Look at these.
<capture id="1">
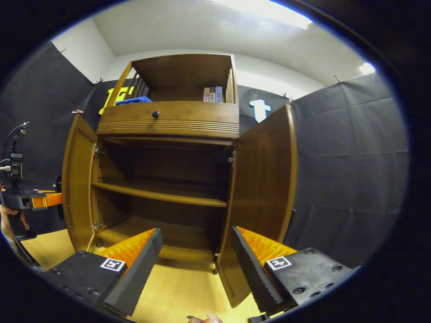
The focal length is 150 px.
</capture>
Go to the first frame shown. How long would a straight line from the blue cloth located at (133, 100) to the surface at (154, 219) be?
30.2 inches
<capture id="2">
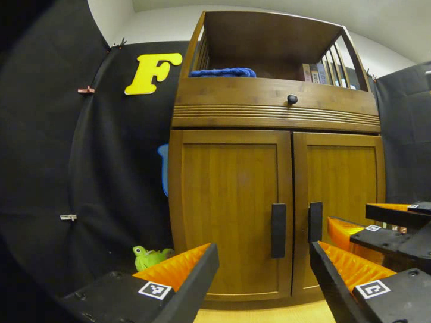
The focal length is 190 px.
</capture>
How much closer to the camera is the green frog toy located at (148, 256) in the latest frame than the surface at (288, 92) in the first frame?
28.7 inches
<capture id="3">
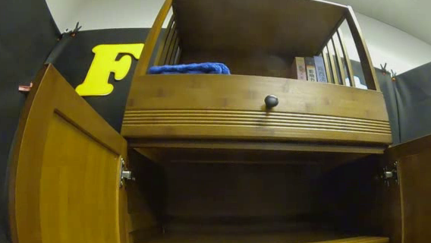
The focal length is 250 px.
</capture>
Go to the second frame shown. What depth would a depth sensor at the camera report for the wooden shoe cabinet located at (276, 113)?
16.4 inches
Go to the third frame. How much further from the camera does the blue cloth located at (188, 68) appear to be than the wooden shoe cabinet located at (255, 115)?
4.2 inches
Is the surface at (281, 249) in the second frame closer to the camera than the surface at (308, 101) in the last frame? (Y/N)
Y
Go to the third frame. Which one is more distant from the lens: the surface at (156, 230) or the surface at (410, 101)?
the surface at (410, 101)
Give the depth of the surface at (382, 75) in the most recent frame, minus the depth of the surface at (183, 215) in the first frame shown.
16.4 inches
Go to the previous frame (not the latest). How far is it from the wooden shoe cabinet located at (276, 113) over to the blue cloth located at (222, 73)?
8.5 inches
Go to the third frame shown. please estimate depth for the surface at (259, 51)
38.2 inches
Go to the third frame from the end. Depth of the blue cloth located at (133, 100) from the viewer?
20.2 inches
